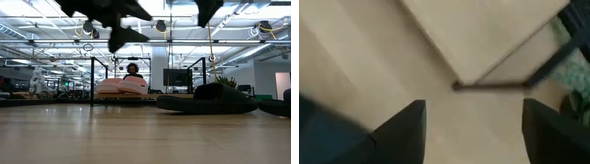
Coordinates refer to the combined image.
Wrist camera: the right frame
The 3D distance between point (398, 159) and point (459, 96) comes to 31.8 cm.
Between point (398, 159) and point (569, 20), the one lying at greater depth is point (569, 20).
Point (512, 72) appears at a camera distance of 40.7 cm.
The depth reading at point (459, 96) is 38.5 cm.
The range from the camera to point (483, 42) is 34.8 cm.
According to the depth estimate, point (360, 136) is 33.0 cm from the camera.
